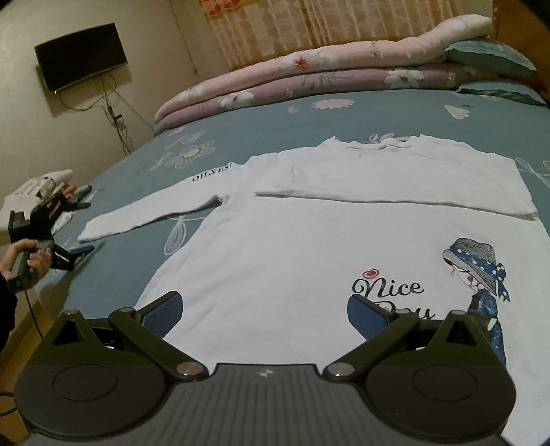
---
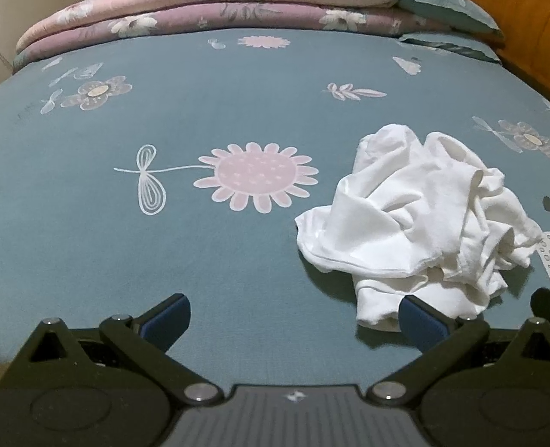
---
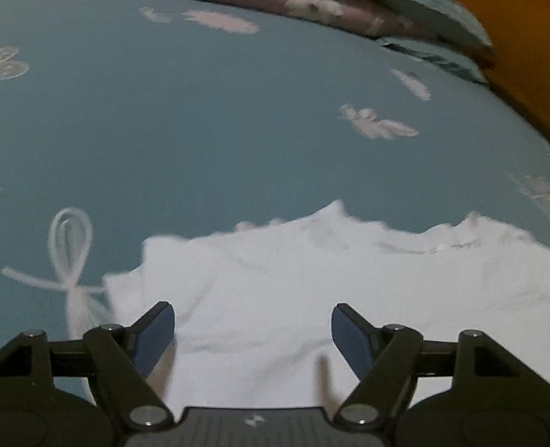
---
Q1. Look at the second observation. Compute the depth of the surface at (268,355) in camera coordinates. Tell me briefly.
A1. Somewhere near 23.3 centimeters.

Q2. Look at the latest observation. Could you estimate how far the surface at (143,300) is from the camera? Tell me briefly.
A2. 18.1 centimeters or so.

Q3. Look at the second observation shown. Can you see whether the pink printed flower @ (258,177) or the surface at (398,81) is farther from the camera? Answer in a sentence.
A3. I think the surface at (398,81).

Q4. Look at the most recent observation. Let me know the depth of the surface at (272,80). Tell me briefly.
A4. Roughly 44.9 centimeters from the viewpoint.

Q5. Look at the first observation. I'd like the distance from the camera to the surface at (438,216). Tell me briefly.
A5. Roughly 23.6 centimeters from the viewpoint.

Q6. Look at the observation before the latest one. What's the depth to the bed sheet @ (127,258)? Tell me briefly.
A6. 28.8 centimeters, roughly.

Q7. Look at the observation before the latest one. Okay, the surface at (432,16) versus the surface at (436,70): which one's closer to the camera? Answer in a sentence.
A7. The surface at (436,70) is the nearer one.

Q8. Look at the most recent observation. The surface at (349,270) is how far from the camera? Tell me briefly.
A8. 24.4 centimeters from the camera.

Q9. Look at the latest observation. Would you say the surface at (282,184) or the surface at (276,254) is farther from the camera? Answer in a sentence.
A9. The surface at (282,184) is the farther one.

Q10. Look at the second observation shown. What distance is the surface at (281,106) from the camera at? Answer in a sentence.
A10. It's about 50.1 centimeters away.

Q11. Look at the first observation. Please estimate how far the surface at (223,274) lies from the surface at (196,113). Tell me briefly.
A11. 121.4 centimeters or so.

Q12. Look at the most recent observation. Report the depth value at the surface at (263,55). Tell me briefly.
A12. Maybe 51.7 centimeters.

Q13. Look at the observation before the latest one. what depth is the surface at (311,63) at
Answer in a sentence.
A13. The depth is 66.7 centimeters.

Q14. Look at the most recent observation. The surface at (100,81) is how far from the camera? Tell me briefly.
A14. Close to 34.0 centimeters.

